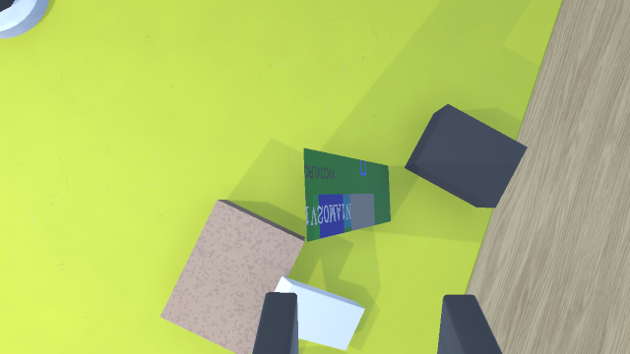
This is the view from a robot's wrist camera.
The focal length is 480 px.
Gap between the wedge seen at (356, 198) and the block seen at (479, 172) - 0.015 m
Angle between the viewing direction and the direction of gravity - 3 deg
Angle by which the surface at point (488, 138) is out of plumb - 90 deg
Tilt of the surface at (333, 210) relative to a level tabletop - 67 deg
